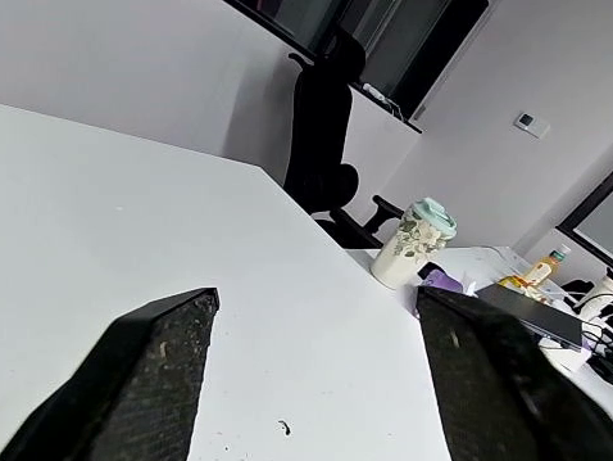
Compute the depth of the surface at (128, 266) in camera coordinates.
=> Around 35.3 cm
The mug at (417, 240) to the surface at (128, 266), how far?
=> Around 42.9 cm
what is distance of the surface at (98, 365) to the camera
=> Around 6.0 cm
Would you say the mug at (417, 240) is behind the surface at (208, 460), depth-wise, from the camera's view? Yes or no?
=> Yes
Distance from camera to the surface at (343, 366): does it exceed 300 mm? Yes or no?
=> Yes
